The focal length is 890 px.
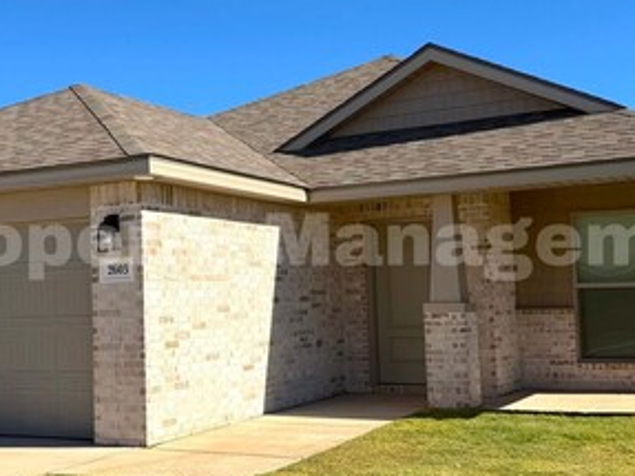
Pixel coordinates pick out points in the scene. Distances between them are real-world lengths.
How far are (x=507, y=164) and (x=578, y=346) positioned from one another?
11.9 feet

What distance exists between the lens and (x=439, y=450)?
352 inches

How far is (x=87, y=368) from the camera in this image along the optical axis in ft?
32.5

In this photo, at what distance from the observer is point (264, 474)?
779cm

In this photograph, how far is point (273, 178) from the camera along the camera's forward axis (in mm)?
11859

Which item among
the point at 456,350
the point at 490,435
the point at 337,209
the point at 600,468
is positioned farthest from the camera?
the point at 337,209

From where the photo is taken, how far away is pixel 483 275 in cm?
1323

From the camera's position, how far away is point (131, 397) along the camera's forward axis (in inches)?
373

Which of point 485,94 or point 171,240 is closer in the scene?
point 171,240

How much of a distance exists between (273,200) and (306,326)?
2.08m

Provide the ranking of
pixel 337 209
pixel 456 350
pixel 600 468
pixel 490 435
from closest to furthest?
1. pixel 600 468
2. pixel 490 435
3. pixel 456 350
4. pixel 337 209

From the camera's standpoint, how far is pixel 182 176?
991cm

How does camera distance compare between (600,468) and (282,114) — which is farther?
(282,114)

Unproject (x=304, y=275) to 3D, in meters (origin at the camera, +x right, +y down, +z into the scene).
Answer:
(-0.22, 0.56, 13.18)

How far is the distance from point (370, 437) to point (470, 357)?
250 cm

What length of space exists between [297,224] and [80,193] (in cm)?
410

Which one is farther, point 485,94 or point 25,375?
point 485,94

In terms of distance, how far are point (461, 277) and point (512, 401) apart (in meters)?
1.98

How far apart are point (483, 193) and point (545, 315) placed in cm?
210

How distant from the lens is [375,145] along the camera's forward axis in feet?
45.2

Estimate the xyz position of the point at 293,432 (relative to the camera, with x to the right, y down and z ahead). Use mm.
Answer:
(-294, 2233, 10214)

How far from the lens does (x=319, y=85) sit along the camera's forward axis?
691 inches

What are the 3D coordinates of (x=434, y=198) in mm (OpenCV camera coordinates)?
(1507, -522, 11944)
